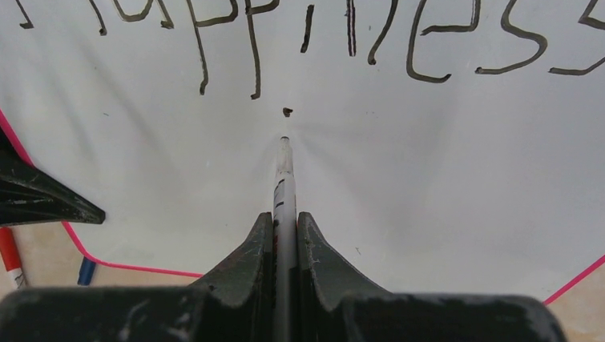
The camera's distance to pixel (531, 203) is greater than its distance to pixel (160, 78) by 4.9 centimetres.
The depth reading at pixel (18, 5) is 15.4 centimetres.
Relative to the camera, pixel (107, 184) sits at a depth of 23.5 centimetres.
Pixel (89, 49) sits 16.7 centimetres from the camera.
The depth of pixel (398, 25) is 15.4 centimetres.
